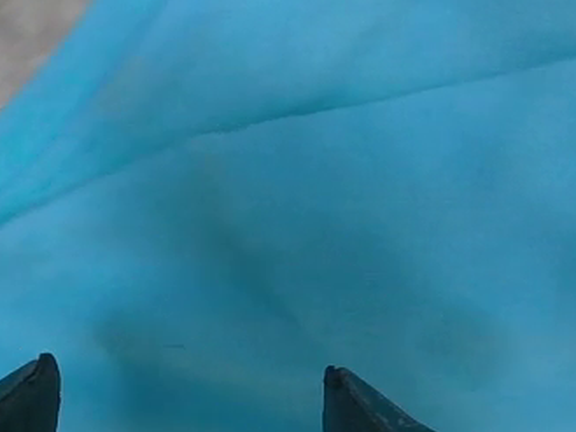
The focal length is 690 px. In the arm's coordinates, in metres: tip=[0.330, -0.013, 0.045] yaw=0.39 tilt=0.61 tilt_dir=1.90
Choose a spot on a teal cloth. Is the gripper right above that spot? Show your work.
Teal cloth: at (422, 132)
Going straight down, the gripper lands at: (189, 332)
Gap right in the image ≈ 0.057 m
Gap up in the image ≈ 0.051 m
Image right, in the arm's axes = (cos(yaw), sin(yaw)) = (cos(0.39), sin(0.39)) = (0.925, 0.380)
Image up, in the arm's axes = (-sin(yaw), cos(yaw)) = (-0.380, 0.925)
Move = gap right × image right + gap up × image up = 0.057 × (0.925, 0.380) + 0.051 × (-0.380, 0.925) = (0.033, 0.069) m
Goal = tip + move = (0.330, -0.013) + (0.033, 0.069) = (0.363, 0.056) m
Length of the move = √(0.033² + 0.069²) = 0.076 m
Lined up (within 0.02 m)? 0.076 ≥ 0.02, so no
